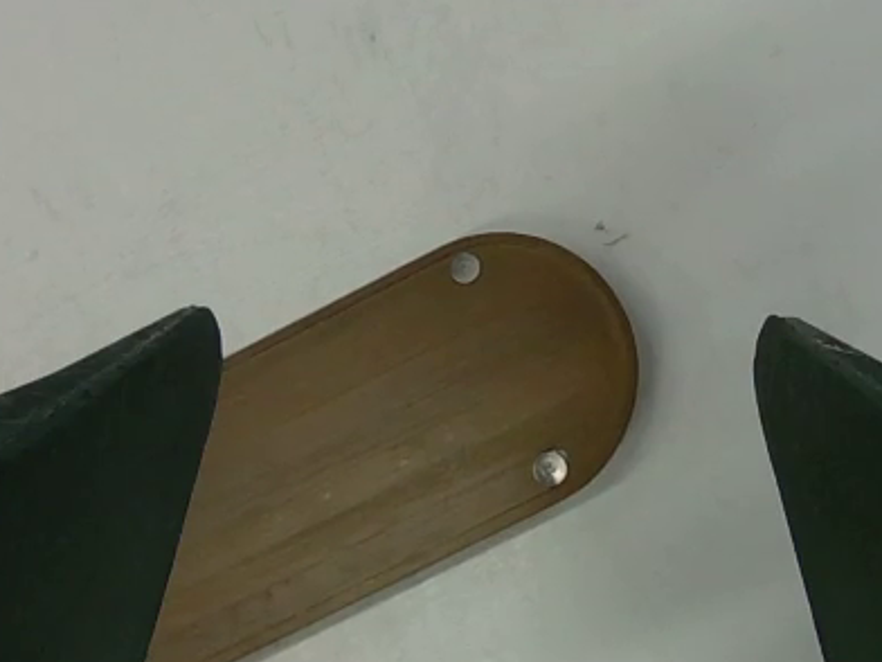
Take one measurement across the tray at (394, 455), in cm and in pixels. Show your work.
True size ~ 9.9 cm
Opposite edges: (290, 327), (414, 575)
Apparent size = sqrt((414 - 290)**2 + (575 - 327)**2) = 277 px
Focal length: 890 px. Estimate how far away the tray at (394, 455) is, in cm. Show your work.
Distance = focal length * true size / apparent size = 890 * 9.9 / 277 = 31.8 cm
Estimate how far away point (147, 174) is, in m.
0.395
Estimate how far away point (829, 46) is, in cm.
35.1
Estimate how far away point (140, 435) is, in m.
0.116
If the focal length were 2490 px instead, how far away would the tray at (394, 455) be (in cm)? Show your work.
Distance = focal length * true size / apparent size = 2490 * 9.9 / 277 = 89.0 cm
